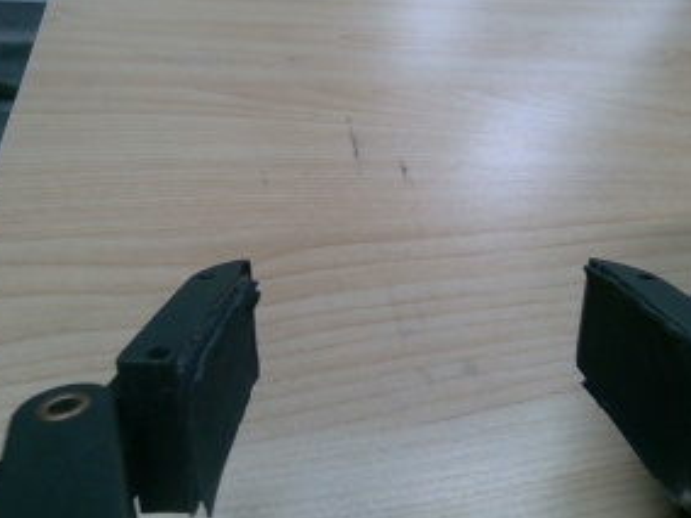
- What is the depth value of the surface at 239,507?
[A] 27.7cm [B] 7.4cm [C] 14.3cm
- C
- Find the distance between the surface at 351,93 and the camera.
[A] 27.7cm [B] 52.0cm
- A
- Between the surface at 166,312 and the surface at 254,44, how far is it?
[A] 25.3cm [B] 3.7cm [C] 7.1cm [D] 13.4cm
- A
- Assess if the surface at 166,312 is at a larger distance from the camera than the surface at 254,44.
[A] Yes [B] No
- B
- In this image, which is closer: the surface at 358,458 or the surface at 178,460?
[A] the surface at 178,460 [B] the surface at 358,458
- A
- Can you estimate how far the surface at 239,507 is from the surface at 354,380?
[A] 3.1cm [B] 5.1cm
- B
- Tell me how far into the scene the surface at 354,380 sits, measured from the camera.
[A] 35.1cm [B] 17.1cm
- B
